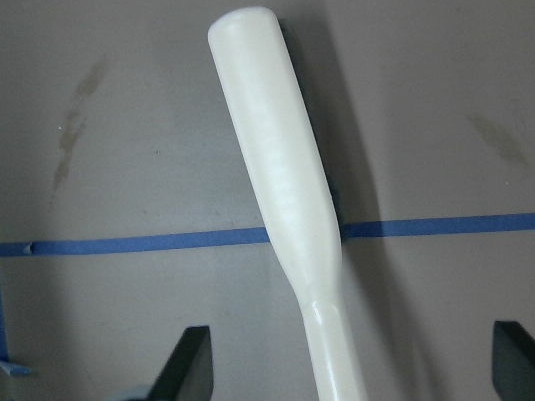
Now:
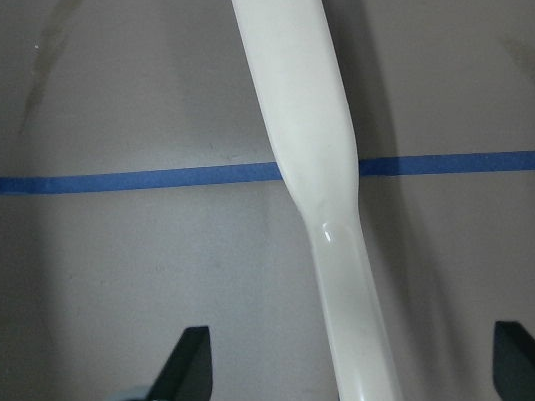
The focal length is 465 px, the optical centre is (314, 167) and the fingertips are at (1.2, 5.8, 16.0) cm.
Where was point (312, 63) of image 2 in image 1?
[298, 165]
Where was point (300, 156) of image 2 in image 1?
[291, 245]
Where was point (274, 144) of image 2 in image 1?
[269, 231]
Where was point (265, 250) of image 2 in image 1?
[268, 302]
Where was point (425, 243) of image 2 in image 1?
[406, 296]
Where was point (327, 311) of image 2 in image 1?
[316, 375]
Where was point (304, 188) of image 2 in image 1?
[295, 271]
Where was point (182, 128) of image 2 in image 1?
[191, 198]
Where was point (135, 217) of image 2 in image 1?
[154, 274]
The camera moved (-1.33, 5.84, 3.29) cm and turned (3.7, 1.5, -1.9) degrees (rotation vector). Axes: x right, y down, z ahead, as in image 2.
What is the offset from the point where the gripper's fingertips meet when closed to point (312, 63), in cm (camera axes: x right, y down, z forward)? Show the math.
In image 1: (298, 165)
Lens distortion: small
Corrected for the turn = (298, 165) rotated by (-3.7, -1.5, 1.9) degrees = (285, 194)
Parallax in y = 194 − 63 = 131 px
Pixels from centre = 194 − 167 = 27 px
Depth = (focal length × move down − pixels from centre × move ahead) / parallax = (465 × 5.84 − 27 × 3.29) / 131 = (2715.6 − 88.83) / 131 = 2626.77 / 131 = 20.1 cm
Right of the camera = (x − centre x) × depth / focal length = (312 − 314) × 20.1 / 465 = -0.1 cm
Down from the camera = (y − centre y) × depth / focal length = (63 − 167) × 20.1 / 465 = -4.5 cm
From the fingertips = (right, down, depth) − fingertips = (-0.1, -4.5, 20.1) − (1.2, 5.8, 16.0) = (-1.3, -10.3, 4.1) cm
Would closing now pinch that exact spot? no
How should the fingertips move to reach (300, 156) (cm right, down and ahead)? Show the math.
In image 1: (291, 245)
Lens distortion: small
Corrected for the turn = (291, 245) rotated by (-3.7, -1.5, 1.9) degrees = (275, 275)
Parallax in y = 275 − 156 = 119 px
Pixels from centre = 275 − 167 = 108 px
Depth = (focal length × move down − pixels from centre × move ahead) / parallax = (465 × 5.84 − 108 × 3.29) / 119 = (2715.6 − 355.32) / 119 = 2360.28 / 119 = 19.8 cm
Right of the camera = (x − centre x) × depth / focal length = (300 − 314) × 19.8 / 465 = -0.6 cm
Down from the camera = (y − centre y) × depth / focal length = (156 − 167) × 19.8 / 465 = -0.5 cm
From the fingertips = (right, down, depth) − fingertips = (-0.6, -0.5, 19.8) − (1.2, 5.8, 16.0) = (-1.8, -6.3, 3.8) cm
Would closing now pinch that exact spot? no
